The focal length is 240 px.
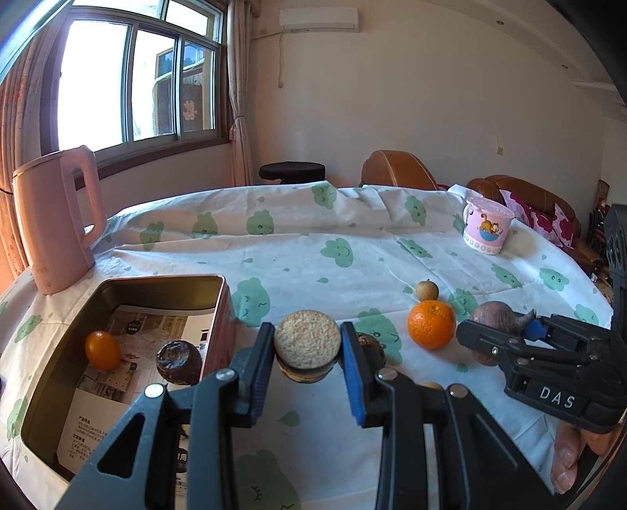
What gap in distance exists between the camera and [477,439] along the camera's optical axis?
0.147 ft

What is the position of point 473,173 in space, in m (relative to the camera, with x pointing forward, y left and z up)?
(2.049, -1.859, 1.064)

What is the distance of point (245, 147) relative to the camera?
2.064 m

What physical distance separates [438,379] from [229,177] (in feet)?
7.735

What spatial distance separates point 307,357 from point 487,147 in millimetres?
3002

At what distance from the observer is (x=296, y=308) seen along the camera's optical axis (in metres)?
0.234

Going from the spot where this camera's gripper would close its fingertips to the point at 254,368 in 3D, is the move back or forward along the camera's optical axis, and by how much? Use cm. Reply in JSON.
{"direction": "back", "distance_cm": 4.9}

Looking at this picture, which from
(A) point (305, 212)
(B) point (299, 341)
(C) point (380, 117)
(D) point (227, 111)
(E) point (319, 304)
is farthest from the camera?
(C) point (380, 117)

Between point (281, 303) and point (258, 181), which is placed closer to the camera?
point (281, 303)

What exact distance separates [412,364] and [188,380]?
177mm

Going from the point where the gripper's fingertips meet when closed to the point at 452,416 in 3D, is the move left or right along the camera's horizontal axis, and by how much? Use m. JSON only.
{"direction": "right", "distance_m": 0.045}

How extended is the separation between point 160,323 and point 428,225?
1.476 feet

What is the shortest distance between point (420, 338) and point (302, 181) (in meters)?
1.978

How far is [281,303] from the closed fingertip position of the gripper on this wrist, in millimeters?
113

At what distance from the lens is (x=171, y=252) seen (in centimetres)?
31.9

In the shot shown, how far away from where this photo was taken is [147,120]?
3.570 ft

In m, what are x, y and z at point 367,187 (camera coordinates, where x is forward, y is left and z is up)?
(0.438, -0.119, 0.157)

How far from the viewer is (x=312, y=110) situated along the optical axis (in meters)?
2.048

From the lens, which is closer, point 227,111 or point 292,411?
point 292,411

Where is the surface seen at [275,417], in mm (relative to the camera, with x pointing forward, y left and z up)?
(139, 21, -100)

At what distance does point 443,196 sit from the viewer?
441mm

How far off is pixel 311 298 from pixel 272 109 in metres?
2.509

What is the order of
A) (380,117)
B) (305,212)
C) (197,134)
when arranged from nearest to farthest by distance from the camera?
(305,212), (197,134), (380,117)

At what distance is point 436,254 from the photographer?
13.33 inches

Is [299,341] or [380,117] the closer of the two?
[299,341]

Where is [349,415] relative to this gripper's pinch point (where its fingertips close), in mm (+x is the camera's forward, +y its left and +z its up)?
(10, -30, -66)

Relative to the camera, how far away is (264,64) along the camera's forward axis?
179.7 centimetres
